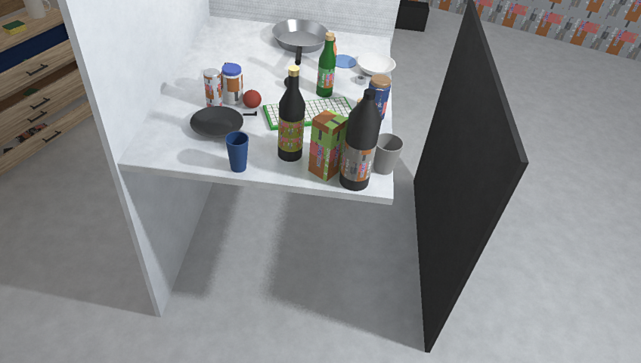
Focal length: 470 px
### depth from camera for the spot at pixel (276, 123)
[feet]
5 ft

### Does the spot at pixel (324, 85) fall at a range of less than 2.6 ft from the camera?
No

### Say whether the cup at (237, 151) sits closer to the lens than the plate at (216, 121) does.
Yes

